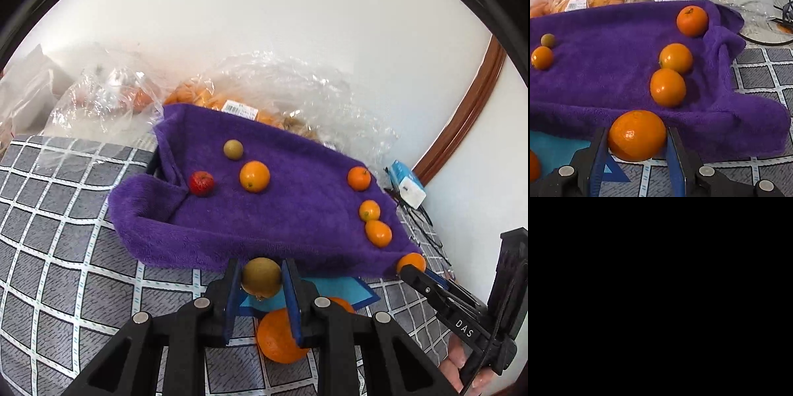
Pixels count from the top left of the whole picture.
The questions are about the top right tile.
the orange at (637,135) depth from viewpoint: 4 inches
